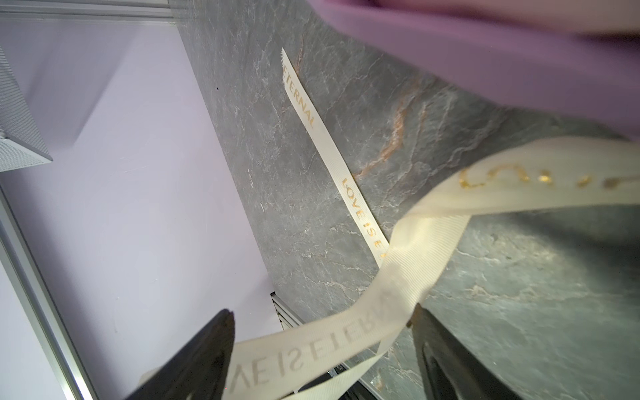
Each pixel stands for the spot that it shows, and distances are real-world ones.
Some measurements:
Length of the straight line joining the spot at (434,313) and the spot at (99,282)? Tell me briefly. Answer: roughly 0.62 meters
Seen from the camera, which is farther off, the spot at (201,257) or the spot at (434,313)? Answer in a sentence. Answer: The spot at (201,257) is more distant.
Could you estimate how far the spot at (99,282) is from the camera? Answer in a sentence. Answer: The camera is 0.46 meters from the spot at (99,282).
